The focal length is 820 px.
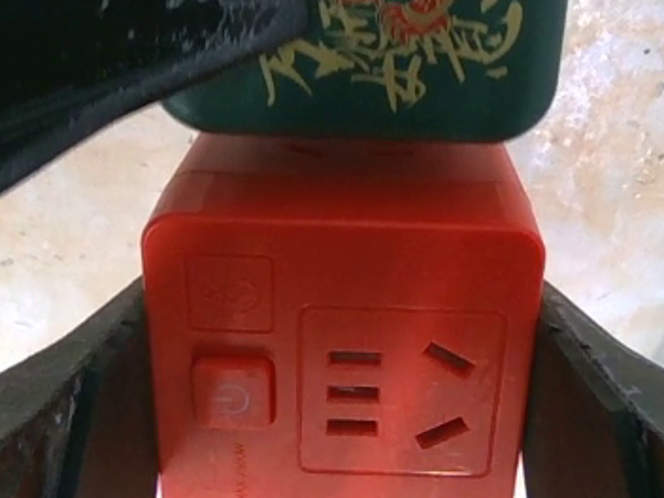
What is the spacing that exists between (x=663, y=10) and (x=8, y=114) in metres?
0.154

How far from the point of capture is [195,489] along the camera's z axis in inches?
5.29

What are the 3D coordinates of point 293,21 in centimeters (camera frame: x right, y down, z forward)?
(-0.5, -2.9, 10.1)

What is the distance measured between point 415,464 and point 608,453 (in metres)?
0.045

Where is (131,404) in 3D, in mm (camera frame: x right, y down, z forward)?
(-27, 21, 114)

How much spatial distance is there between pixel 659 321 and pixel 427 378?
126mm

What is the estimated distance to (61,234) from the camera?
22.2 centimetres

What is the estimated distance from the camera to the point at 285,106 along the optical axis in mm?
110

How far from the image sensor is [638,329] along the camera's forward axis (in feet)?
0.740

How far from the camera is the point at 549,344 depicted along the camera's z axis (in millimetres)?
116

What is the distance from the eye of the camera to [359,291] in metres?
0.118

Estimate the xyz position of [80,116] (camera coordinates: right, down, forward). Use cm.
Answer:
(-2.7, -1.5, 8.9)

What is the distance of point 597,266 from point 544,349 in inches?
4.20

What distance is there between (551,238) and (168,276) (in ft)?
0.410

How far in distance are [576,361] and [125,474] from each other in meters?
0.061

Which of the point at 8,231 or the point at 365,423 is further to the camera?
the point at 8,231

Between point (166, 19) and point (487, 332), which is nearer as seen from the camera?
point (166, 19)

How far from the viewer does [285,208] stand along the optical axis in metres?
0.117

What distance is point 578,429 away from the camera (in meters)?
0.103

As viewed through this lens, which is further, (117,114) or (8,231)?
(8,231)

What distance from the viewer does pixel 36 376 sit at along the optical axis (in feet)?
0.321

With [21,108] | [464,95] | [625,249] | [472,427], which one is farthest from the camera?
[625,249]

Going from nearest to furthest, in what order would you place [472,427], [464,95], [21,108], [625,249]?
[21,108] → [464,95] → [472,427] → [625,249]
